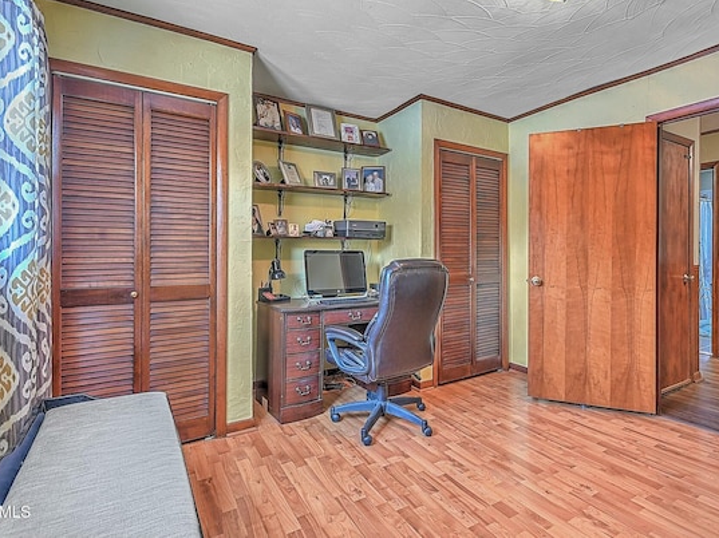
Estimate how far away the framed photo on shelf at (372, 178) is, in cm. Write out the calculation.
Opposite edges: (375, 165), (375, 193)
True size ≈ 25.0 cm
Size in the image = 193 - 165 = 28 px
Focal length ≈ 390 px
Distance = focal length * true size / size in the image = 390 * 25.0 / 28 = 348.2 cm
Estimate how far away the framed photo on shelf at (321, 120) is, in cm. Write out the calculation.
Opposite edges: (322, 107), (322, 137)
True size ≈ 25.9 cm
Size in the image = 137 - 107 = 30 px
Distance = focal length * true size / size in the image = 390 * 25.9 / 30 = 336.7 cm
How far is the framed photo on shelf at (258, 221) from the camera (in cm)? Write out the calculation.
Opposite edges: (256, 204), (258, 234)
True size ≈ 23.1 cm
Size in the image = sqrt((258 - 256)^2 + (234 - 204)^2) = 30 px
Distance = focal length * true size / size in the image = 390 * 23.1 / 30 = 300.3 cm
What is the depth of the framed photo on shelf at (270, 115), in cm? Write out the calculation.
Opposite edges: (267, 97), (267, 129)
True size ≈ 24.7 cm
Size in the image = 129 - 97 = 32 px
Distance = focal length * true size / size in the image = 390 * 24.7 / 32 = 301.0 cm
